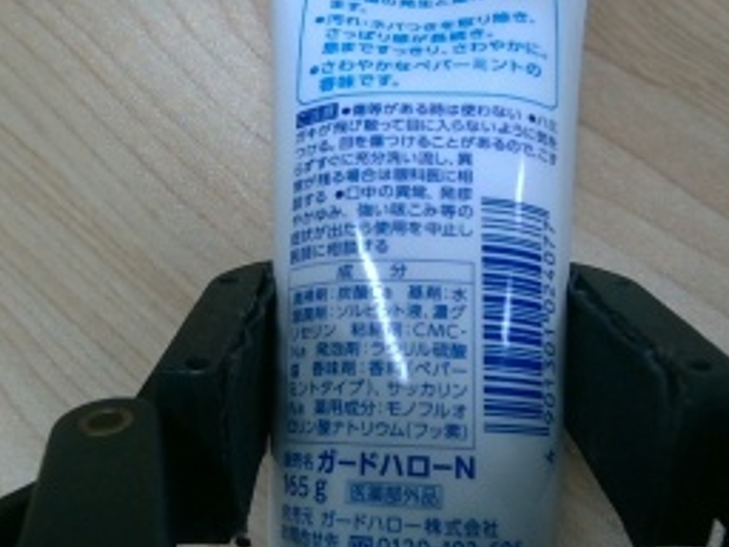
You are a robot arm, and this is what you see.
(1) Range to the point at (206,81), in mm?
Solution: Its depth is about 120mm.
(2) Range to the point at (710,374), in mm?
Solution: Its depth is about 63mm.
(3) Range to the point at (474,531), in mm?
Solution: Its depth is about 69mm.
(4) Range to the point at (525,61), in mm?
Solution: Its depth is about 82mm.
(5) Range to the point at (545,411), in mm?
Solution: Its depth is about 75mm.
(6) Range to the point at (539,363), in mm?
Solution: Its depth is about 75mm.
